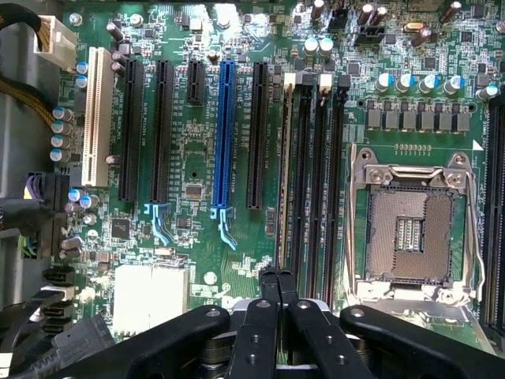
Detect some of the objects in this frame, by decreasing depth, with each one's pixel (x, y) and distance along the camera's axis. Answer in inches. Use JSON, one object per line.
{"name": "green motherboard", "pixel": [330, 148], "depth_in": 7.5}
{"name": "black power connector", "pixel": [54, 187], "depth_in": 7.5}
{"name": "white power connector", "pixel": [63, 43], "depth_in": 7.4}
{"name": "black cable connector", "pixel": [88, 337], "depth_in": 6.1}

